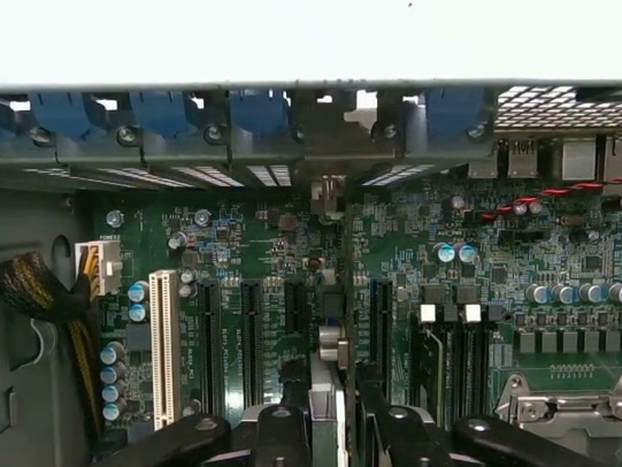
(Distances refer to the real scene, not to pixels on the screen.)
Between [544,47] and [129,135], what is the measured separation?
0.274 ft

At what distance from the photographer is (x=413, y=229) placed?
21.5 centimetres

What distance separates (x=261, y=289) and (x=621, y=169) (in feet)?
0.534

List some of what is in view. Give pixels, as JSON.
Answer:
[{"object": "gpu", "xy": [328, 426]}]

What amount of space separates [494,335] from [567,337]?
0.033m

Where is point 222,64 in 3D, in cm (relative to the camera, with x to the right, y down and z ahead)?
(-1.2, -2.4, 6.4)

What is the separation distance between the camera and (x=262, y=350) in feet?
0.705

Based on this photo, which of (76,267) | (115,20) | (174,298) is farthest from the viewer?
(174,298)

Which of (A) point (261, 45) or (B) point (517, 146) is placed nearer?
(A) point (261, 45)

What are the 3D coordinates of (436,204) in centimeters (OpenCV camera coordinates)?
(5.9, -1.4, 21.5)

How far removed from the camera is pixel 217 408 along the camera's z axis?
0.702ft

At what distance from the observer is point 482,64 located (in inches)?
2.56

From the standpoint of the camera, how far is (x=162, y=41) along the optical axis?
0.207 feet

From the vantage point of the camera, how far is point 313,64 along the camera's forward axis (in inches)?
2.52

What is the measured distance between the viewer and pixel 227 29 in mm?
63

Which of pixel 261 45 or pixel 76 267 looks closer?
pixel 261 45

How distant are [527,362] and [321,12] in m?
0.208

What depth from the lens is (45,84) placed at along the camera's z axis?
0.063 metres
